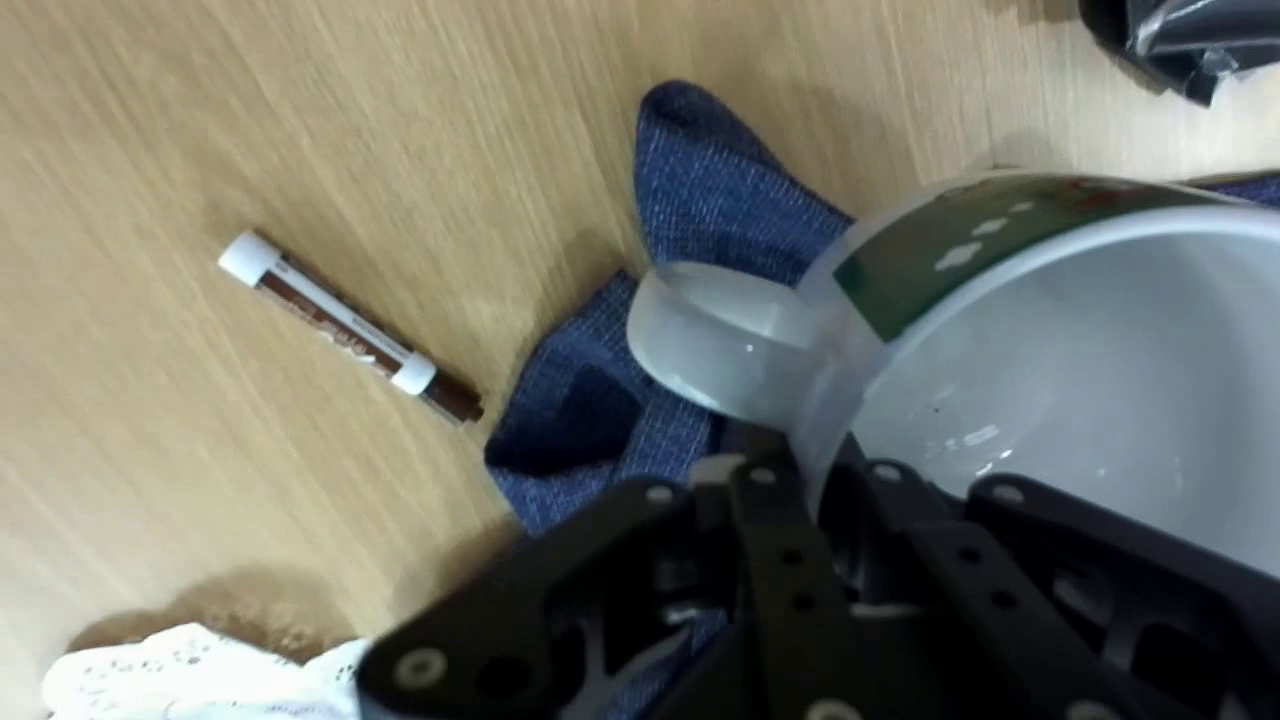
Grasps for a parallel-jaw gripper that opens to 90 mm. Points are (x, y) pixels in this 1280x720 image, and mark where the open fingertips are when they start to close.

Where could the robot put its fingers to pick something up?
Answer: [[342, 358], [395, 300]]

